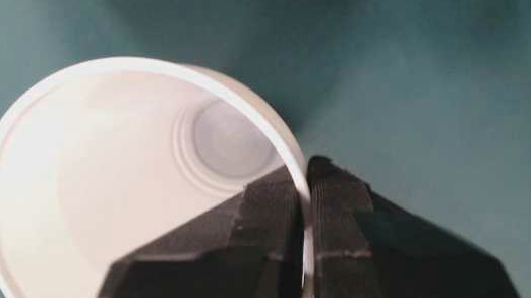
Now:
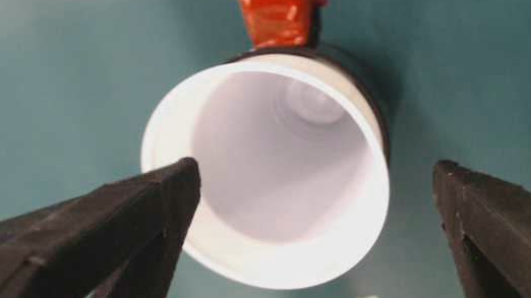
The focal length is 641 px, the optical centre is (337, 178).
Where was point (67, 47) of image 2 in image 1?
out of view
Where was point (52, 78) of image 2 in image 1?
out of view
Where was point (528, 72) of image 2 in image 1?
out of view
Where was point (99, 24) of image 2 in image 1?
out of view
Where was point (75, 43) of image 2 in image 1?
out of view
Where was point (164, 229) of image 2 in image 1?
on the gripper
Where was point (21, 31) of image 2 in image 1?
out of view
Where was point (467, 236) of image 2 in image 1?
on the gripper
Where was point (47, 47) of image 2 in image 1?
out of view
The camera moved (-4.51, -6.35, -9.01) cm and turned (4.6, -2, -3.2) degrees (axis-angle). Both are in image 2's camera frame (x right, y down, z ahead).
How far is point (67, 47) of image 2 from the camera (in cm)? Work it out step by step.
In image 1: out of view, so can't triangulate
Depth ≈ 28.6 cm
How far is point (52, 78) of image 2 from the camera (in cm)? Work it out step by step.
In image 1: out of view, so can't triangulate
Depth ≈ 29.0 cm
